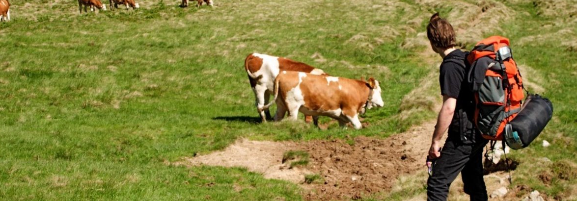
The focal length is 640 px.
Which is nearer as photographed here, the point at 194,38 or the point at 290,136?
the point at 290,136

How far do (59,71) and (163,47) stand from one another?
7.64 m

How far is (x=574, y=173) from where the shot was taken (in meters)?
11.3

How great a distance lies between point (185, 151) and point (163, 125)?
303 cm

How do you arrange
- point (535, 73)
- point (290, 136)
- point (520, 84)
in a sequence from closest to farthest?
1. point (520, 84)
2. point (290, 136)
3. point (535, 73)

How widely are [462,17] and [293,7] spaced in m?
12.3

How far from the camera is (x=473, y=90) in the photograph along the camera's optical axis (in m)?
6.67

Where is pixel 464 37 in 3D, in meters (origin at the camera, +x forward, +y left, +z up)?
(32.64, -9.02, 3.23)

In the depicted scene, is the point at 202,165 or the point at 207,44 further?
the point at 207,44

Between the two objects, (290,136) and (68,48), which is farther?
(68,48)

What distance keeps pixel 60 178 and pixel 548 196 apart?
26.1 feet

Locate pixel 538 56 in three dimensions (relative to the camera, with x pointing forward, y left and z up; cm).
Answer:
(2867, -1125, 200)

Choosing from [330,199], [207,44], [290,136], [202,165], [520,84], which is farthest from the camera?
[207,44]

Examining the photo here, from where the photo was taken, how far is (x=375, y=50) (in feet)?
101

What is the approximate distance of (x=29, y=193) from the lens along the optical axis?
9.55 m

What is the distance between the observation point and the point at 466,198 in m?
9.87

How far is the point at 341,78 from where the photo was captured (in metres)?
17.4

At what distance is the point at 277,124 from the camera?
16879mm

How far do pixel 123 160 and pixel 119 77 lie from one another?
10.9m

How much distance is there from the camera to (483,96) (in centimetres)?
670

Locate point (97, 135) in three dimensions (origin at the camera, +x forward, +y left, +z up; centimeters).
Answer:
(1531, 455, -84)

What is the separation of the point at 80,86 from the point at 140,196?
506 inches

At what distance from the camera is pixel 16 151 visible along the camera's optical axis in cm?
1315
